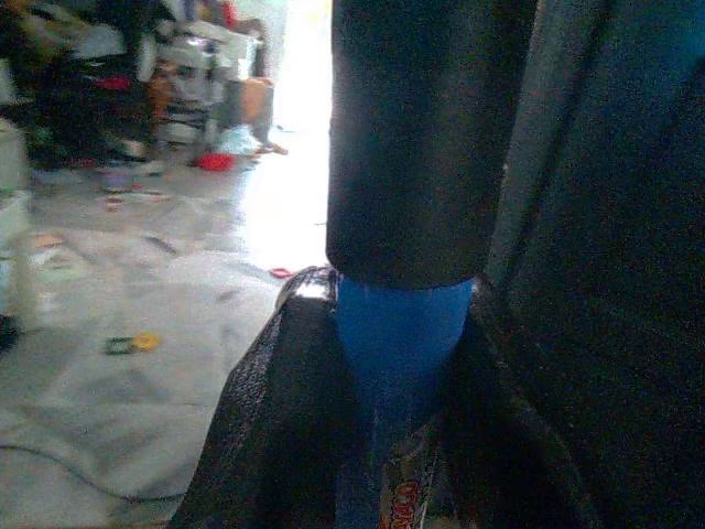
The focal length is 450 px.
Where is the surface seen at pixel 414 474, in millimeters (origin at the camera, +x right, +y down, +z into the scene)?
(11, 38, 80)

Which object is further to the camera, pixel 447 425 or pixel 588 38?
pixel 588 38

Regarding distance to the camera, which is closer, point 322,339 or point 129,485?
point 322,339

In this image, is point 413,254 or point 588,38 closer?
point 413,254

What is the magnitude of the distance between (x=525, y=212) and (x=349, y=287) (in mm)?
762

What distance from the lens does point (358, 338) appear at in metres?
0.07

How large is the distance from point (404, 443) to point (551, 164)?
2.443ft

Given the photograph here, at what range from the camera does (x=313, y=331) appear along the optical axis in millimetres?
70

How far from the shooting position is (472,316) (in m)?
0.07

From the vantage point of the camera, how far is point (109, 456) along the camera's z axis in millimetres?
1003

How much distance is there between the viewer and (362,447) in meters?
0.08

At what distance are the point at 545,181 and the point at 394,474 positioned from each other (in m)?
0.75

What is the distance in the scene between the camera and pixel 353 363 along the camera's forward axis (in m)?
0.07

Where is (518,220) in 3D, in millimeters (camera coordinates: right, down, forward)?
(283, -66, 771)

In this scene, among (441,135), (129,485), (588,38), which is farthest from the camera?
(129,485)

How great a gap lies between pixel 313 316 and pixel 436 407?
0.03 meters

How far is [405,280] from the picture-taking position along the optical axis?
6.1cm

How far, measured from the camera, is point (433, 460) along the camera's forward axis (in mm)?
79

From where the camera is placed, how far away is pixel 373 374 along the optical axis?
69 mm

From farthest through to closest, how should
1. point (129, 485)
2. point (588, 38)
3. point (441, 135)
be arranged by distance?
point (129, 485) > point (588, 38) > point (441, 135)

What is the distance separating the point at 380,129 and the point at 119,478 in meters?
1.14

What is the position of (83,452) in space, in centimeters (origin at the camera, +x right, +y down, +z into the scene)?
(-60.2, 43.0, 99.9)
